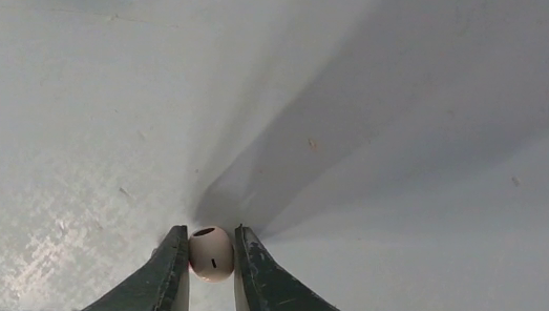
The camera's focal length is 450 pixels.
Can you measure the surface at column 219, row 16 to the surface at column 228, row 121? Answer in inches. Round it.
1in

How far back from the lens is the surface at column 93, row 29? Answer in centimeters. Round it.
13cm

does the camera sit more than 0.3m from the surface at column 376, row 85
No

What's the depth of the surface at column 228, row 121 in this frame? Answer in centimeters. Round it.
13cm

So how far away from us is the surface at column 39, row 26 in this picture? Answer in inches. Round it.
5in

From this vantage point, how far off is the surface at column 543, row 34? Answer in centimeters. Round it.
12cm

